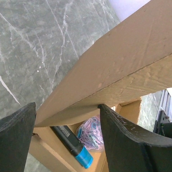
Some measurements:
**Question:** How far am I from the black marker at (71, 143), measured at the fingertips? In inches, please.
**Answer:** 5.5 inches.

